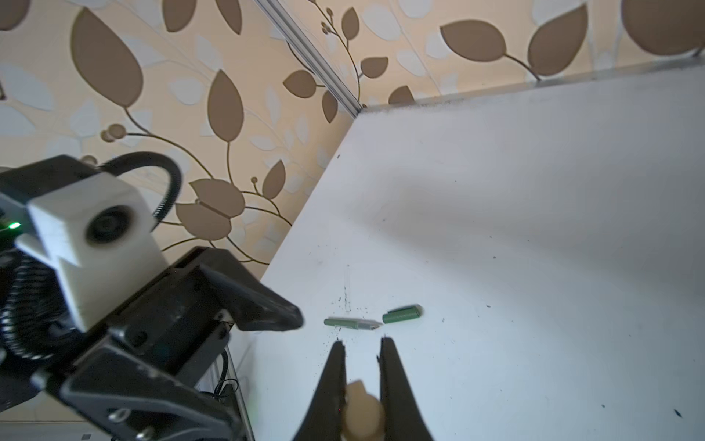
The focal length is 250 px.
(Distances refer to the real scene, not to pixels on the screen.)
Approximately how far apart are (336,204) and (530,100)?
1.378 ft

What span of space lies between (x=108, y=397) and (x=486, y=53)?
572 mm

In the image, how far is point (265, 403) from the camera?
17.94 inches

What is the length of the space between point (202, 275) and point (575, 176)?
15.89 inches

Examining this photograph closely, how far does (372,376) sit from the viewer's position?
7.4 cm

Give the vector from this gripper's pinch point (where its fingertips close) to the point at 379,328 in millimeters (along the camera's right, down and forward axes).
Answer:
(30, 112, 281)

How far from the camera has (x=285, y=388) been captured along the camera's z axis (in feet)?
1.446

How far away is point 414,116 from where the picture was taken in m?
0.572

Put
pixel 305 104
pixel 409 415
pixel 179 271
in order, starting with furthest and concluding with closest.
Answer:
pixel 305 104
pixel 179 271
pixel 409 415

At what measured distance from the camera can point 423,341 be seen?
0.325 meters

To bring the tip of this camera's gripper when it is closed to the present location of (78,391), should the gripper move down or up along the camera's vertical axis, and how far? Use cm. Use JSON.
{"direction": "down", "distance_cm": 2.5}

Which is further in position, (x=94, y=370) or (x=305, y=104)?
(x=305, y=104)

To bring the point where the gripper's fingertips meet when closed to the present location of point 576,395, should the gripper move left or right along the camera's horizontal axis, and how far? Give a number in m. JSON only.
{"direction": "right", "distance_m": 0.192}

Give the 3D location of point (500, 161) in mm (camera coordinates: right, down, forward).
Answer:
(211, -74, 375)

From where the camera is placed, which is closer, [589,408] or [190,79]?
[589,408]

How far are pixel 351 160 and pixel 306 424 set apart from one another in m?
0.624

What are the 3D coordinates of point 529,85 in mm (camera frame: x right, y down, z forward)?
(287, -206, 422)

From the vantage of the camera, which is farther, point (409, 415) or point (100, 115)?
point (100, 115)

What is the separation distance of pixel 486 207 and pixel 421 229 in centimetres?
10.2

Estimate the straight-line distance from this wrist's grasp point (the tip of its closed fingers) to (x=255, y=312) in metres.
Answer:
0.122

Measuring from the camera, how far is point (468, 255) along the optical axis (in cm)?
34.0

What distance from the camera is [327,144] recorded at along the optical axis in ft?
2.621

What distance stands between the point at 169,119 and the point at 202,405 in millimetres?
630

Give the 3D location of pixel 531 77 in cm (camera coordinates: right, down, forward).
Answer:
(29.1, -21.9, 42.2)

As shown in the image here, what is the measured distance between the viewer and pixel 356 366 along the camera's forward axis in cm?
37.1

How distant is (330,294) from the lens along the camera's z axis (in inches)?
18.79

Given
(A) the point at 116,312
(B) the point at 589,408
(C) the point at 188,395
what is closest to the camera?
(C) the point at 188,395
